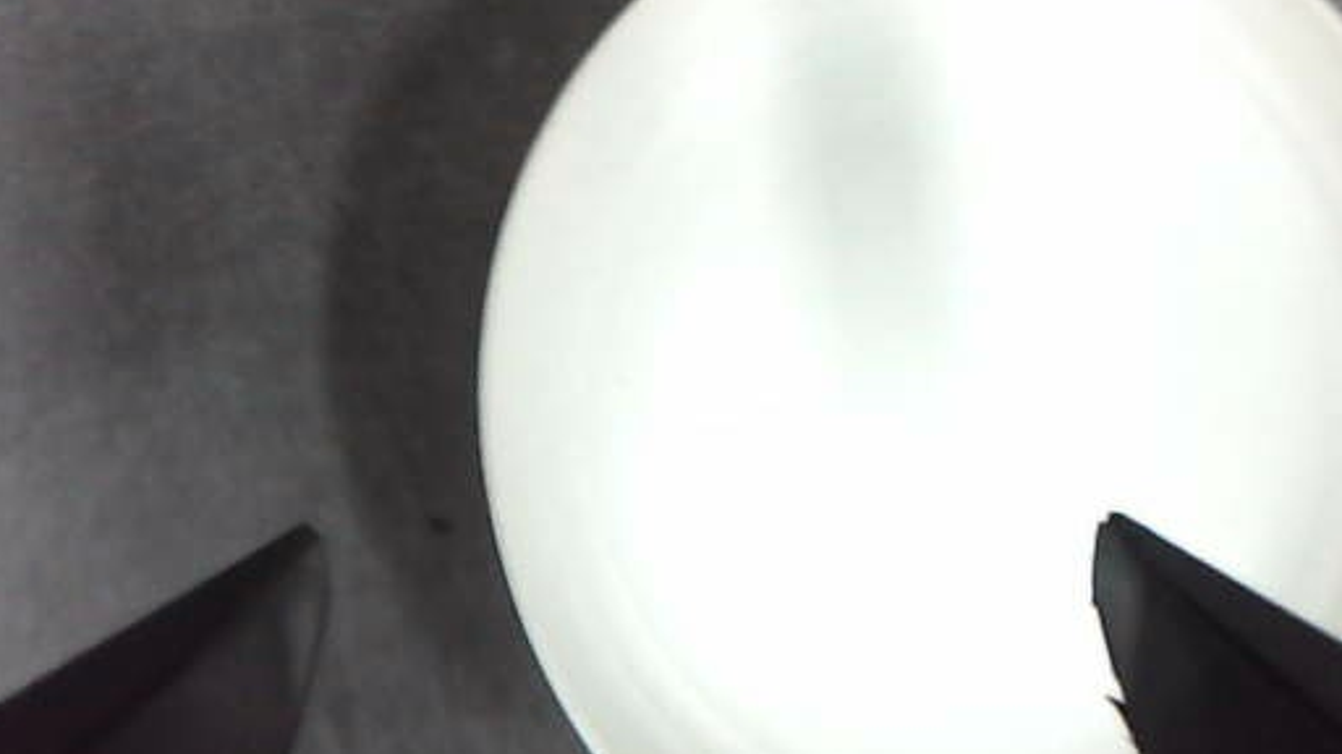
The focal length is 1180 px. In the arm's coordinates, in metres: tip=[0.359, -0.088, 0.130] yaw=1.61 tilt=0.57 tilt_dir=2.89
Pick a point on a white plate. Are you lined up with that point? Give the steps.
White plate: pixel (984, 375)
Going straight down, the gripper lands at: (624, 524)
Gap right in the picture ≈ 0.074 m
Gap up in the picture ≈ 0.029 m
Picture right, in the arm's axes = (cos(yaw), sin(yaw)) = (cos(1.61), sin(1.61)) = (-0.039, 0.999)
Picture up, in the arm's axes = (-sin(yaw), cos(yaw)) = (-0.999, -0.039)
Move = gap right × picture right + gap up × picture up = 0.074 × (-0.039, 0.999) + 0.029 × (-0.999, -0.039) = (-0.032, 0.073) m
Target = tip + move = (0.359, -0.088) + (-0.032, 0.073) = (0.327, -0.015) m
Distance to move = √((-0.032)² + 0.073²) = 0.080 m
Lined up (within 0.02 m)? 0.080 ≥ 0.02, so no
